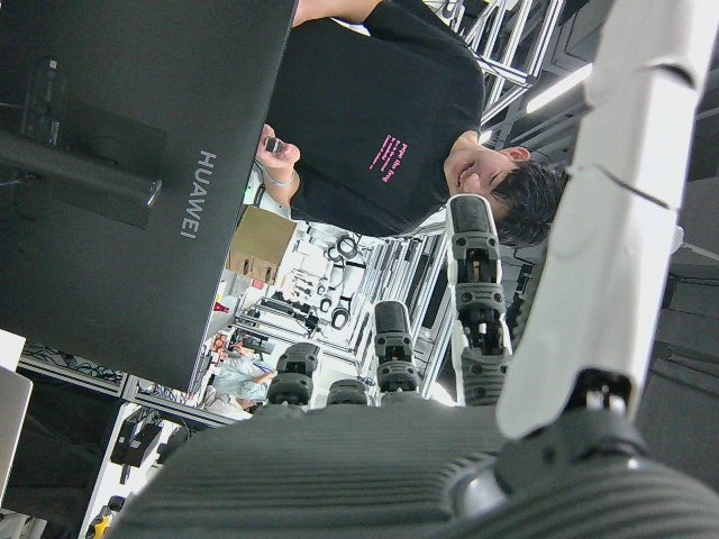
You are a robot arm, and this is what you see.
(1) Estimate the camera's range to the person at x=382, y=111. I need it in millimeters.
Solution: 1147
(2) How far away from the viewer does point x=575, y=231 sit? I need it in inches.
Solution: 3
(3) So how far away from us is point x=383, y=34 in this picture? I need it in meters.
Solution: 1.15
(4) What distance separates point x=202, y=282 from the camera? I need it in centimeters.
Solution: 65
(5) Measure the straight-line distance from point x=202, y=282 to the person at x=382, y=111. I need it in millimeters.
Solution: 666
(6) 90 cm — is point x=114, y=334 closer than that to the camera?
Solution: Yep
